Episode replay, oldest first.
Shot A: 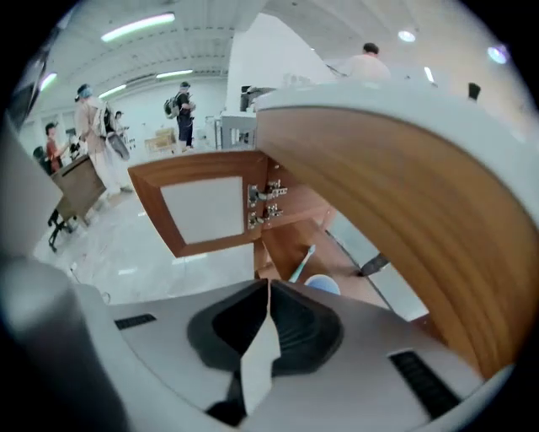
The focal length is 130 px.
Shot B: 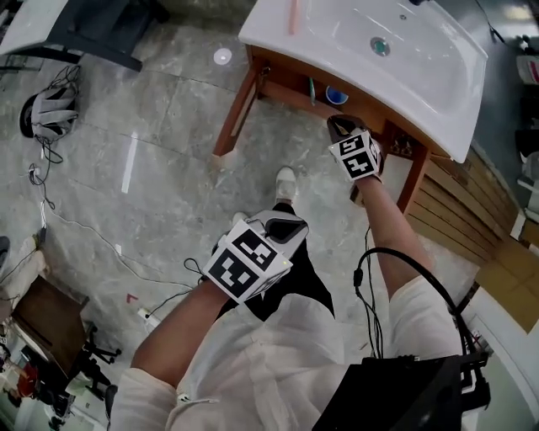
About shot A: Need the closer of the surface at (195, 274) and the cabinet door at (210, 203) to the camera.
the cabinet door at (210, 203)
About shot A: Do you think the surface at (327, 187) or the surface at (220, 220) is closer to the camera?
the surface at (327, 187)
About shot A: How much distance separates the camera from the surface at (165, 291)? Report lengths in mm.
roughly 525 mm
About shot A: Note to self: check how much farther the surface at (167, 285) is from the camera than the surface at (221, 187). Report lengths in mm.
roughly 303 mm
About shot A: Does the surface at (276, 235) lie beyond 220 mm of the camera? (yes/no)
yes
